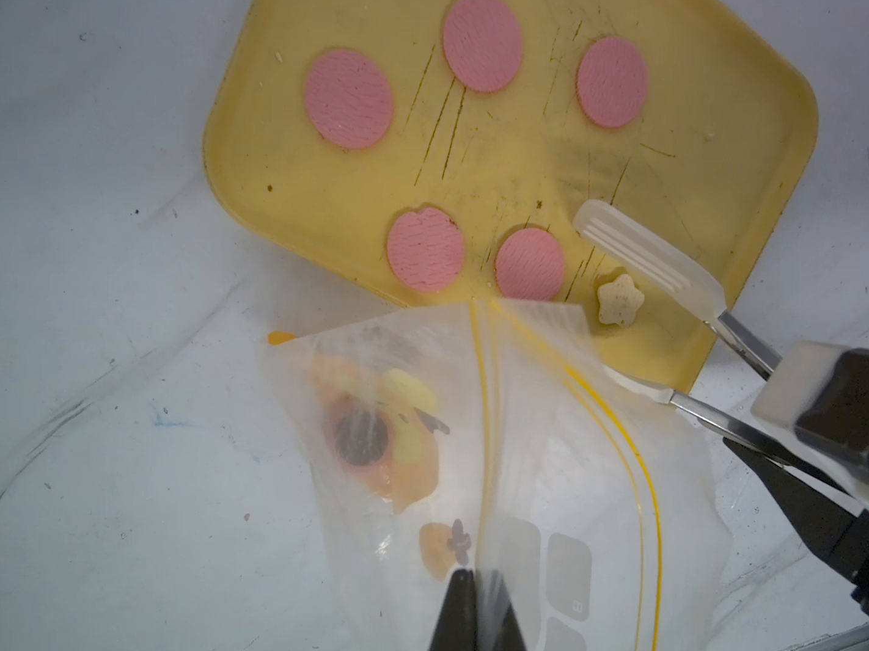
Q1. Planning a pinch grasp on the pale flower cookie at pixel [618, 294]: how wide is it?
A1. around 0.030 m

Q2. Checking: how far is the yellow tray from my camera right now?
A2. around 0.226 m

